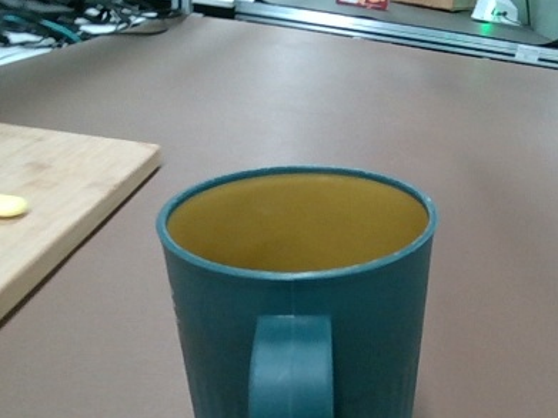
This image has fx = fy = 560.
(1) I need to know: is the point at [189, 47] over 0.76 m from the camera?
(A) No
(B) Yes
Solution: (B) Yes
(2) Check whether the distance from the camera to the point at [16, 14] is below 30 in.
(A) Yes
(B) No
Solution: (B) No
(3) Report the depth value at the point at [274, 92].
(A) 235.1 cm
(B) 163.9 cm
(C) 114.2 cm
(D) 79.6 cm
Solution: (D) 79.6 cm
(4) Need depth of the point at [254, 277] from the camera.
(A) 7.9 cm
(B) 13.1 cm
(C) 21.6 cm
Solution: (B) 13.1 cm
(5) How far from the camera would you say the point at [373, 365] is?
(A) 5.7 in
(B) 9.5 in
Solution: (A) 5.7 in
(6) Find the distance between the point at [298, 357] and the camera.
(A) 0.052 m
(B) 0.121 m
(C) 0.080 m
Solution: (B) 0.121 m
